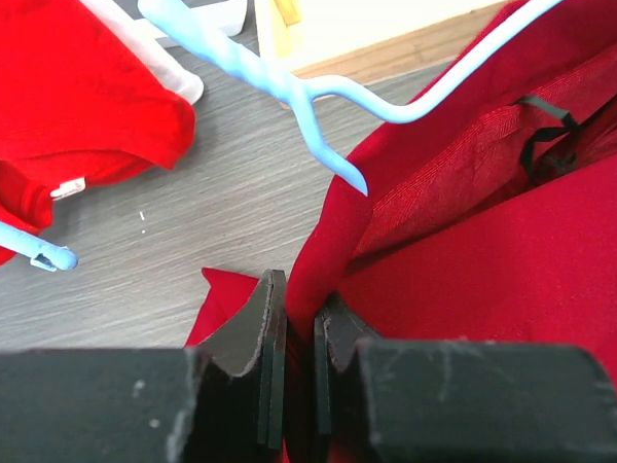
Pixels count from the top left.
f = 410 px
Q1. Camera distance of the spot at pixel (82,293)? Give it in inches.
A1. approximately 16.0 inches

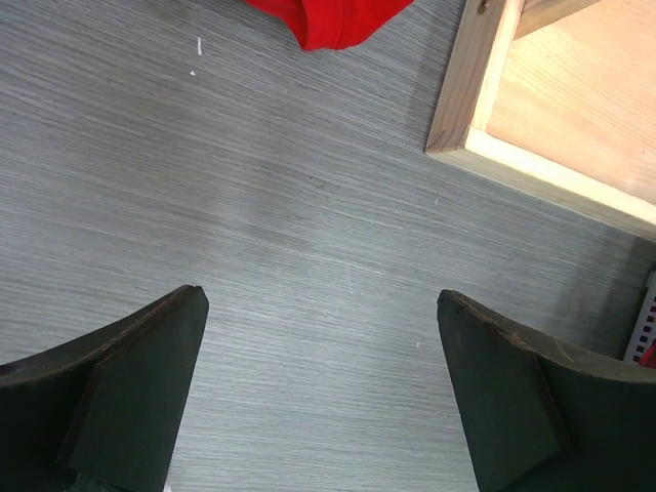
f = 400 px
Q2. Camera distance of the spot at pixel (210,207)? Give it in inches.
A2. approximately 10.7 inches

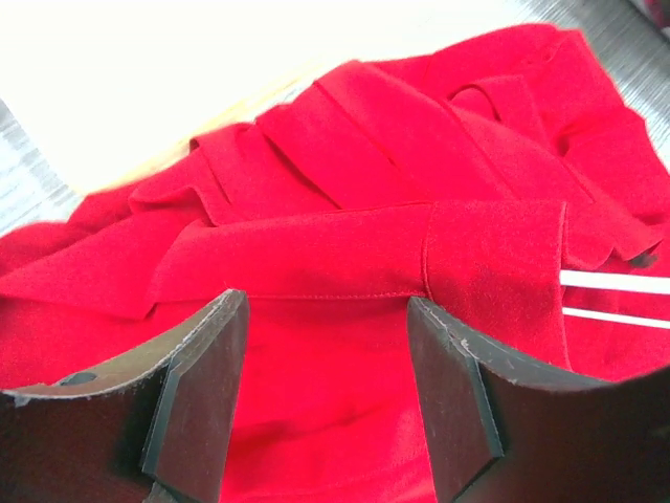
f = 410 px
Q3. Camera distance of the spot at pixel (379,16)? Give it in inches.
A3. approximately 13.4 inches

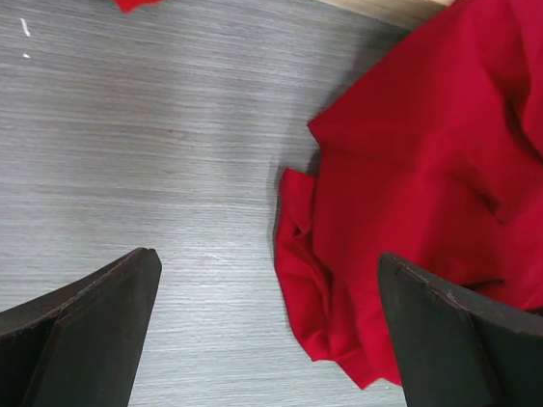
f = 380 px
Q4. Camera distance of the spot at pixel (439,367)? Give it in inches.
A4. approximately 3.7 inches

